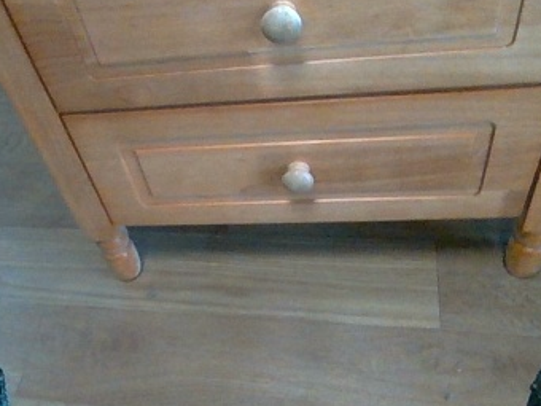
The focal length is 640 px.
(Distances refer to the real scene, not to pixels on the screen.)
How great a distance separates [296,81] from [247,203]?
0.489 ft

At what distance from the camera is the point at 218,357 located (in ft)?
2.057

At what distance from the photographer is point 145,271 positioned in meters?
0.706

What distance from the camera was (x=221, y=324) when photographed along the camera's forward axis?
2.141 feet

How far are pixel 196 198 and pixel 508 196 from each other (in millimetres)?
268

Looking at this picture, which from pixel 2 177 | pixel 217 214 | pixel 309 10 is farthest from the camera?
pixel 2 177

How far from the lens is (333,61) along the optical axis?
45.0cm

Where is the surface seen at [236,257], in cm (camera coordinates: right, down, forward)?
(-3.9, 6.1, 70.6)

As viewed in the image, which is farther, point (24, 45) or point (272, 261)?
point (272, 261)

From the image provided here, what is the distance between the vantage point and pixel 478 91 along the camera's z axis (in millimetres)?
469

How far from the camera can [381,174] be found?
540mm

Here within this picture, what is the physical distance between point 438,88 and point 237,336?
1.038ft

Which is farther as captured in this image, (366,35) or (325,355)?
(325,355)

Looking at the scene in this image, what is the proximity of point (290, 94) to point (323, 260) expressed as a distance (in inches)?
10.24

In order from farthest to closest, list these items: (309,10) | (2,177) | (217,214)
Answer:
(2,177)
(217,214)
(309,10)

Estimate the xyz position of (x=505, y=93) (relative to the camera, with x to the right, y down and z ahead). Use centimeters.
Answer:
(16.3, -7.6, 46.8)

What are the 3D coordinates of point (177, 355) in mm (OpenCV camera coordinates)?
(-95, 156, 633)

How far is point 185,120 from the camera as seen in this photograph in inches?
19.76

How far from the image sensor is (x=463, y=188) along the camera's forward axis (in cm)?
55.3

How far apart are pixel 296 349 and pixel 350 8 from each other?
34.0 centimetres

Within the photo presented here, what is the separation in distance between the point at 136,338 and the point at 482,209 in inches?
14.21

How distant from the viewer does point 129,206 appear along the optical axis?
0.595m

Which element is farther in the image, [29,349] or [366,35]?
[29,349]
